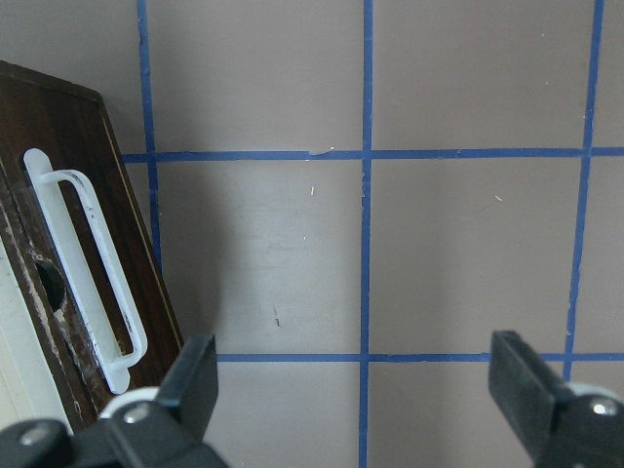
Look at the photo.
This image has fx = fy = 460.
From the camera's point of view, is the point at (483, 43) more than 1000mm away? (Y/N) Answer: N
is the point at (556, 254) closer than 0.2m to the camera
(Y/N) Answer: N
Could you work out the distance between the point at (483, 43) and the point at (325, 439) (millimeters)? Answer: Close to 482mm.
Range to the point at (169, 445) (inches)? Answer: Close to 3.5in.
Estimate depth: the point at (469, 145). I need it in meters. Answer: I'd say 0.492m.
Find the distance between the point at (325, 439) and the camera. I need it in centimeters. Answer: 55.0cm.
